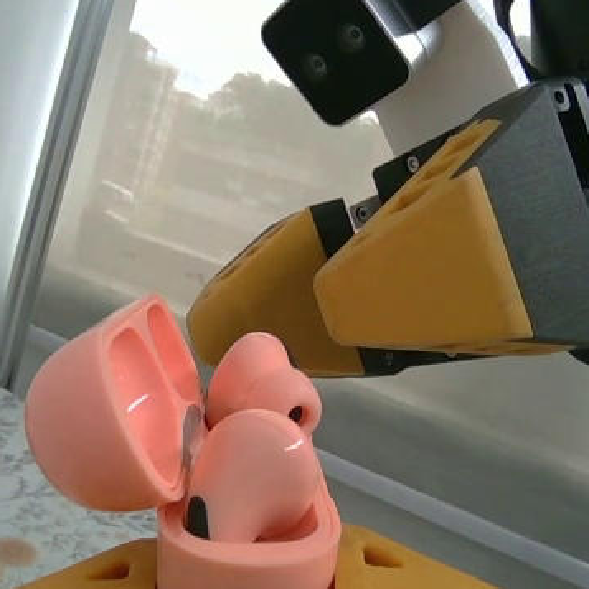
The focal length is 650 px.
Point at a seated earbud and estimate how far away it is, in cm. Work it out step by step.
Pixel: (258, 474)
Edges: (195, 465), (316, 492)
Span in the image = sqrt((316 - 195)^2 + (492 - 465)^2) = 124 px
Actual span ≈ 1.4 cm
Distance from the camera = focal length * actual span / span in the image = 650 * 1.4 / 124 = 7.3 cm
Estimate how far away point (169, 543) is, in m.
0.069
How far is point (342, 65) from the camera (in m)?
0.198
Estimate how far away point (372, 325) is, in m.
0.134
